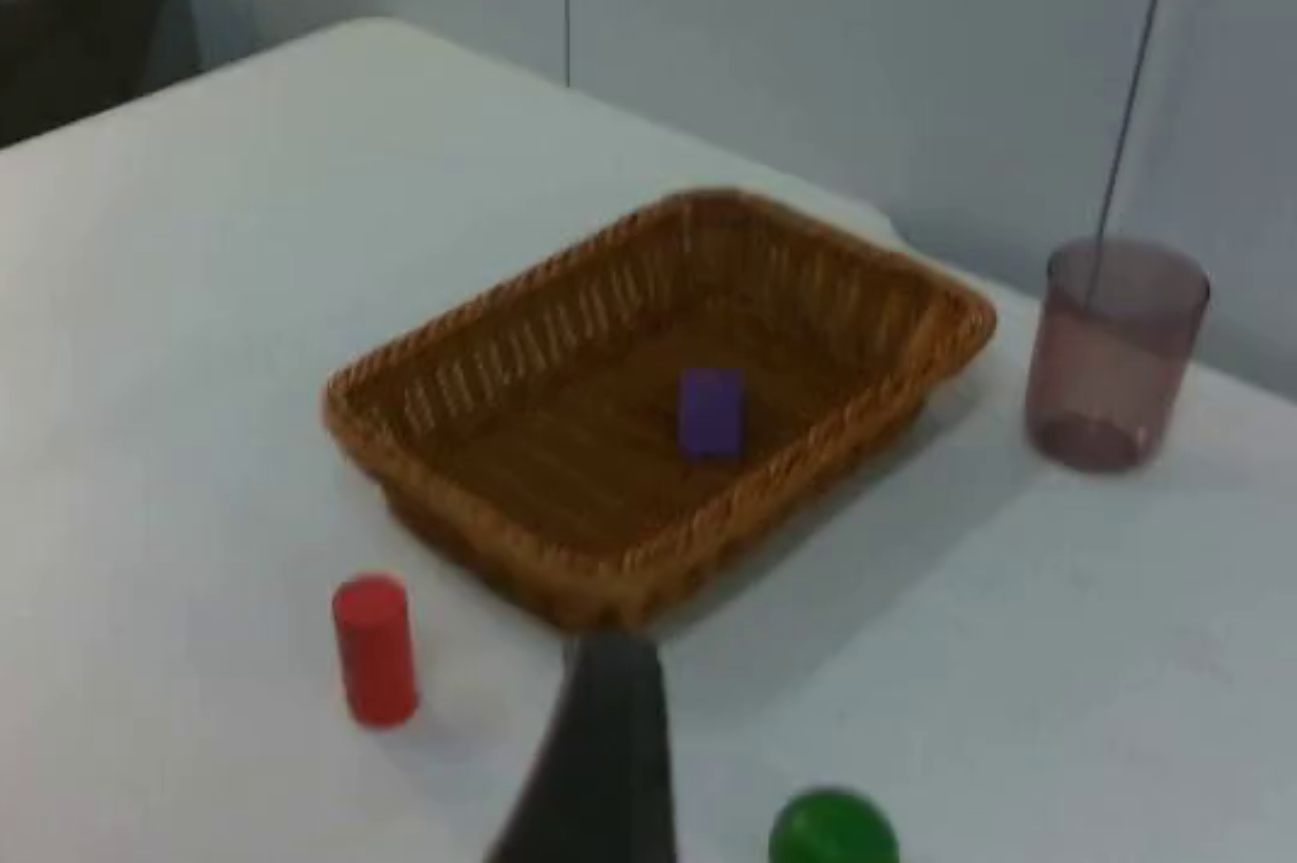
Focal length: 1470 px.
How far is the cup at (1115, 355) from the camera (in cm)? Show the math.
Actual size ~ 11.1 cm
Opposite edges: (1095, 472), (1135, 240)
Apparent size = sqrt((1135 - 1095)**2 + (472 - 240)**2) = 235 px
Distance from the camera = focal length * actual size / apparent size = 1470 * 11.1 / 235 = 69.4 cm
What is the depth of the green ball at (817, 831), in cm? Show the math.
Actual size ~ 4.0 cm
Opposite edges: (772, 831), (890, 831)
Apparent size = 890 - 772 = 118 px
Distance from the camera = focal length * actual size / apparent size = 1470 * 4.0 / 118 = 49.8 cm
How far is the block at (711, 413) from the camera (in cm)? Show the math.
Actual size ~ 4.2 cm
Opposite edges: (711, 369), (711, 456)
Apparent size = 456 - 369 = 87 px
Distance from the camera = focal length * actual size / apparent size = 1470 * 4.2 / 87 = 71.0 cm
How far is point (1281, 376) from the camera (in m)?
0.775
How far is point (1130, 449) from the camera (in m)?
0.701
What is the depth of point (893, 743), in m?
0.578
